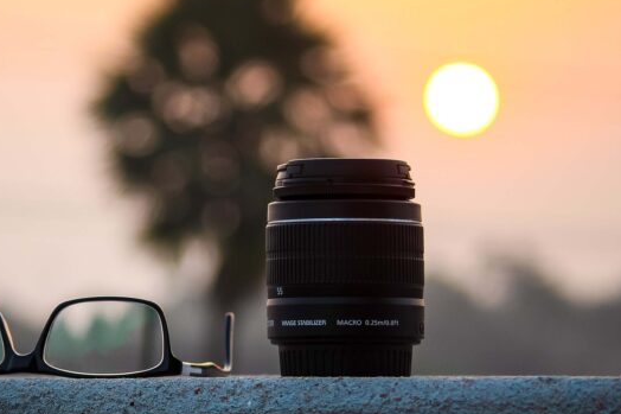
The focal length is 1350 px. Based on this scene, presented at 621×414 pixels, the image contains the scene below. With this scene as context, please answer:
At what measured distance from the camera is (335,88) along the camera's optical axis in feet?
81.5

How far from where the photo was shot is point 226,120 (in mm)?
24992

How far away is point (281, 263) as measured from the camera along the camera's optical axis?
2.10 metres

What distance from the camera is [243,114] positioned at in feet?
82.1

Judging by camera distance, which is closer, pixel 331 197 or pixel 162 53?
pixel 331 197

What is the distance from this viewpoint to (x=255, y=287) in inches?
948

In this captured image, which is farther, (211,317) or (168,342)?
(211,317)

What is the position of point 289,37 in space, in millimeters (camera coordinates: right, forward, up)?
(-390, 25201, 3127)

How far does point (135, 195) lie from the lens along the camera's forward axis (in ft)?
79.7

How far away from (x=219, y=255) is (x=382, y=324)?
22005 millimetres

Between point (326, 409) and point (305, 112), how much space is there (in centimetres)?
2329

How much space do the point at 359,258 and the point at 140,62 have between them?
2310cm

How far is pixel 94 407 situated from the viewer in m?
1.97

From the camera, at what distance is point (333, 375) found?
2.06 m

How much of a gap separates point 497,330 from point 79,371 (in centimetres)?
4237

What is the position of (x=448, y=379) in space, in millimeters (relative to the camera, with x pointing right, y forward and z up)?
(203, 2009, -253)

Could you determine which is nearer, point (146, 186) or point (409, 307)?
point (409, 307)

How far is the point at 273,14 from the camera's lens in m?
25.4

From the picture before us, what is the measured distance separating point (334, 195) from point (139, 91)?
74.8ft

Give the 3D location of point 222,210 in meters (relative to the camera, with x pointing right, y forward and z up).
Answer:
(-1.59, 24.40, -0.06)

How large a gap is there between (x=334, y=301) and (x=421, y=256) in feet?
0.55
